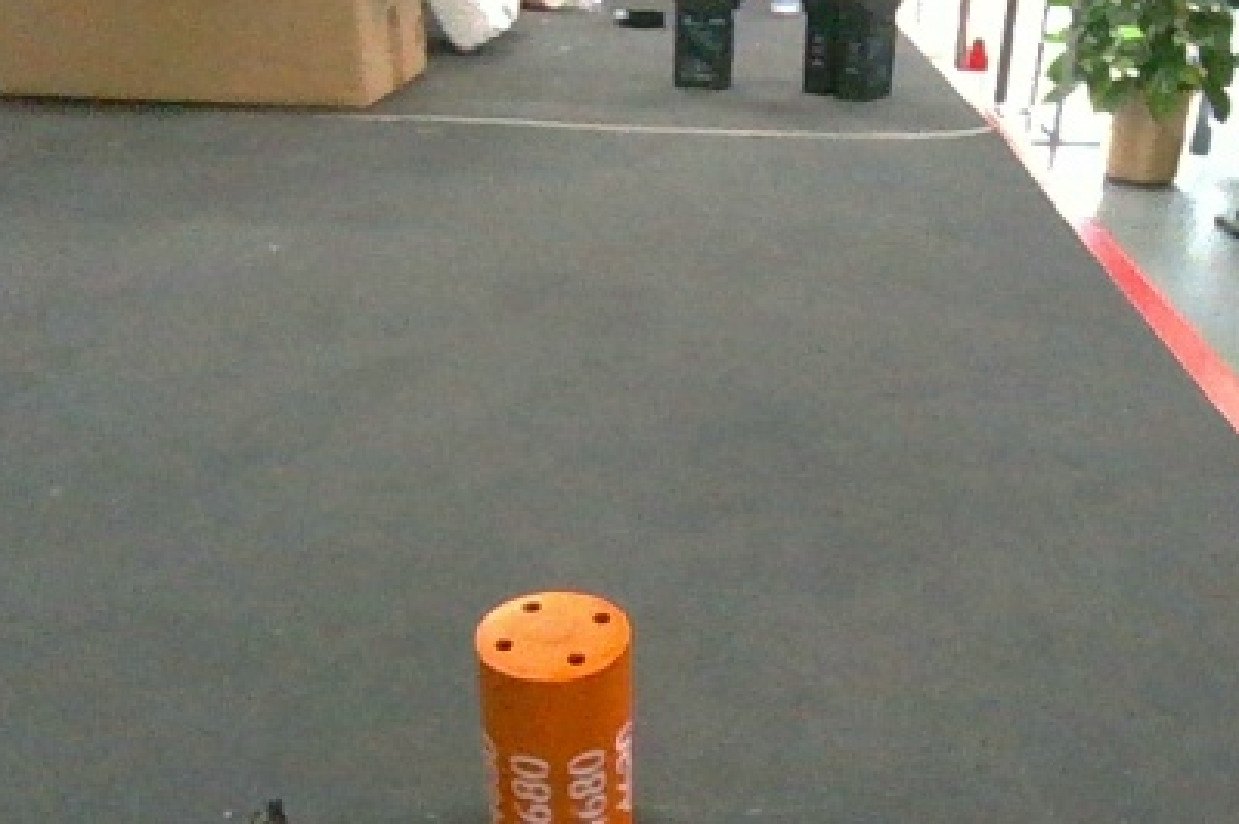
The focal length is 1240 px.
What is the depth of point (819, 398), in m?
0.734
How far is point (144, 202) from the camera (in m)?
1.067
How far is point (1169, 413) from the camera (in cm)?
72.6
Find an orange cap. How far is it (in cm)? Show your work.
Position in the image: (556, 738)
Edge pixels: (484, 737), (633, 737)
Size in the image = 633 − 484 = 149 px
Actual size ≈ 4.3 cm
Depth = focal length × actual size / size in the image = 1240 × 4.3 / 149 = 35.8 cm
